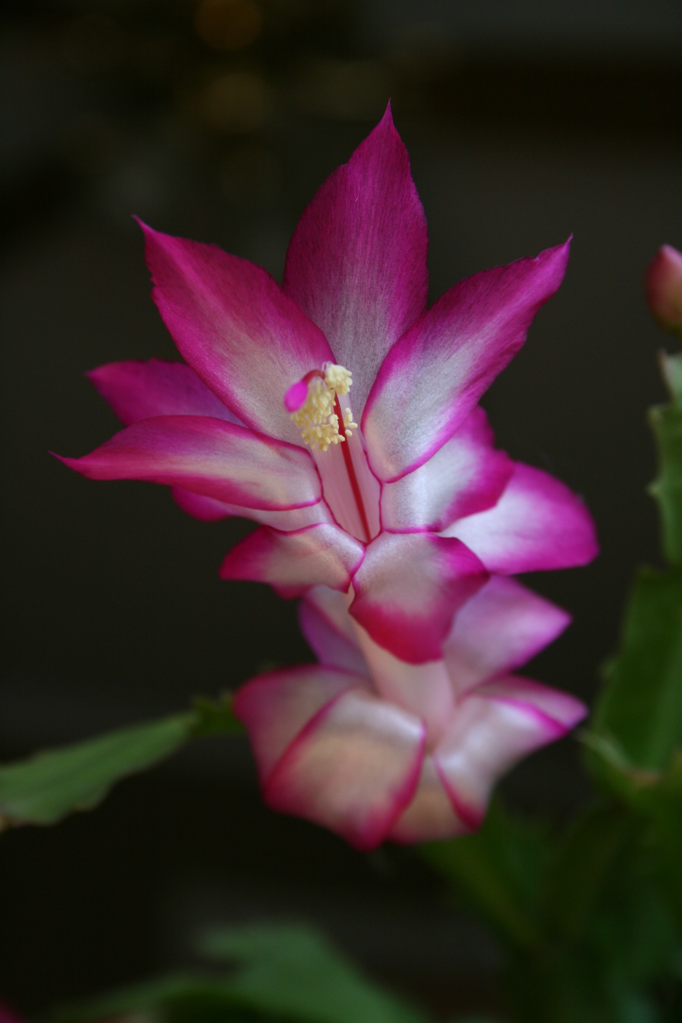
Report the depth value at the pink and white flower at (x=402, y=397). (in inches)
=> 5.6
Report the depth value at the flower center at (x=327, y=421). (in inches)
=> 5.8
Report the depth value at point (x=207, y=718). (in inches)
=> 6.9
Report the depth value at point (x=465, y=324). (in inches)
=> 5.4
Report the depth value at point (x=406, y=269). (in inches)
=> 5.5
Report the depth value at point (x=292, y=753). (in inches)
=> 5.9
